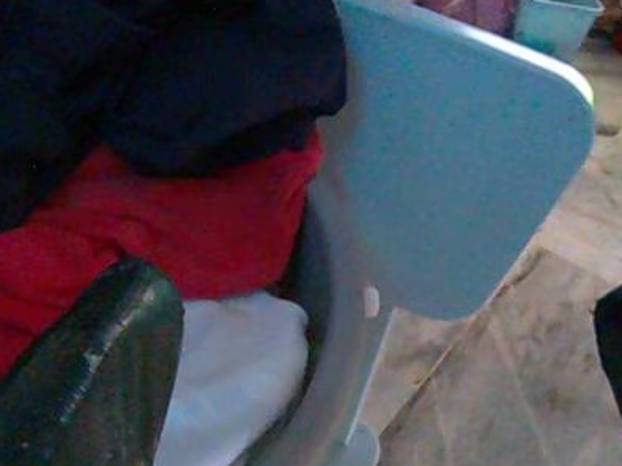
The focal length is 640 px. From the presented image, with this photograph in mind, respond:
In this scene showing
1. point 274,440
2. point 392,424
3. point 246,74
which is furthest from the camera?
point 392,424

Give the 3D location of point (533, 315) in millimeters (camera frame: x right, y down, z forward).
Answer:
(383, 143, 1078)

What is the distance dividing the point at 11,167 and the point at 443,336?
0.861m

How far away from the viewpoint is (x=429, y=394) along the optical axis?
3.111 feet

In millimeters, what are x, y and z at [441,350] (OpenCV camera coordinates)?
(209, 188, 1005)

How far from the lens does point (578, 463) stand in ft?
2.954

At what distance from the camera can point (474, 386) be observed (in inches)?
38.10

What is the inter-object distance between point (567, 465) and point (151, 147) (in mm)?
843

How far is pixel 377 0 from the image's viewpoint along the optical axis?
356 millimetres

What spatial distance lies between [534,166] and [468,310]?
11.4cm

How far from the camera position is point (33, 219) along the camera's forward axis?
10.29 inches

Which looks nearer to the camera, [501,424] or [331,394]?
[331,394]

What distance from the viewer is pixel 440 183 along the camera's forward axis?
0.382 meters

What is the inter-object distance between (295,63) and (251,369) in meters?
0.147

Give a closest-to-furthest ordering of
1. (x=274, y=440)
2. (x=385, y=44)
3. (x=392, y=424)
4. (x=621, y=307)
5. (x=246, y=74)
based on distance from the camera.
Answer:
(x=621, y=307) → (x=274, y=440) → (x=246, y=74) → (x=385, y=44) → (x=392, y=424)

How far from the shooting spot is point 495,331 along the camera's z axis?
1.043 metres

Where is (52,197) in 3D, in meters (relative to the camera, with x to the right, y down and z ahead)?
(-0.108, -0.014, 0.274)

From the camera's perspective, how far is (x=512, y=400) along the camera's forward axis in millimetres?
959

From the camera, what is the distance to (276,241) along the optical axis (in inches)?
11.80

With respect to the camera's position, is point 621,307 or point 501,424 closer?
point 621,307

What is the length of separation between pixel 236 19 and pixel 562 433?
0.852 m

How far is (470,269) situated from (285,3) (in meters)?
0.200
